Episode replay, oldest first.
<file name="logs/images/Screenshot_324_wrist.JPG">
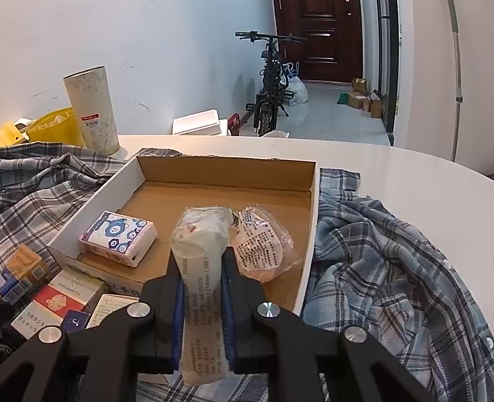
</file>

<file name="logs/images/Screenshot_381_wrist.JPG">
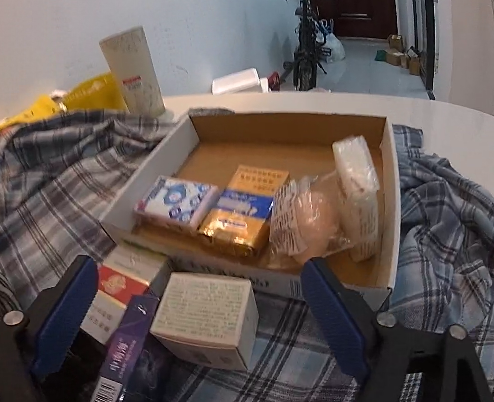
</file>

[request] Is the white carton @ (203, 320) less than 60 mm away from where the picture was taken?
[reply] No.
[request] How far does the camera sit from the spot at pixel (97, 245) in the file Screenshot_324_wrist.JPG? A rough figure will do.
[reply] About 258 mm.
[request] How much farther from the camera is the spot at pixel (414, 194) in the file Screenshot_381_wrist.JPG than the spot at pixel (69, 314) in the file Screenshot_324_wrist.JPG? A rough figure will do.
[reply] 60 mm.
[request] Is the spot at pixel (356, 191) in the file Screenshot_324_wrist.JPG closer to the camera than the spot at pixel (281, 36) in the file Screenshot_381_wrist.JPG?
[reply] Yes.
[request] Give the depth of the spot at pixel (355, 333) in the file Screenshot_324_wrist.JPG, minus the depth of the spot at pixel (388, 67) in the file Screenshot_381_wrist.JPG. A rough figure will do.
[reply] -2341 mm.
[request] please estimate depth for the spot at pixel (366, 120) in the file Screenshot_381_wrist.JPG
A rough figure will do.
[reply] About 268 mm.
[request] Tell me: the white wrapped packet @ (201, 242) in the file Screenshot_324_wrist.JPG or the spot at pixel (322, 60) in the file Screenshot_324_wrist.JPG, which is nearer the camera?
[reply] The white wrapped packet @ (201, 242) in the file Screenshot_324_wrist.JPG.
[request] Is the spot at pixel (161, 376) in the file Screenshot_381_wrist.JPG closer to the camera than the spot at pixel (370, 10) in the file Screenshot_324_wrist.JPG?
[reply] Yes.
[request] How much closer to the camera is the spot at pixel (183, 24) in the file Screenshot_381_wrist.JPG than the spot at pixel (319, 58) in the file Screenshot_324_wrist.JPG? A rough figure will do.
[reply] 2399 mm.
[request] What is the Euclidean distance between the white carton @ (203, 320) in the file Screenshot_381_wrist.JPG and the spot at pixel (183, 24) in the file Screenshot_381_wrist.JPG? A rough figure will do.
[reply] About 1358 mm.
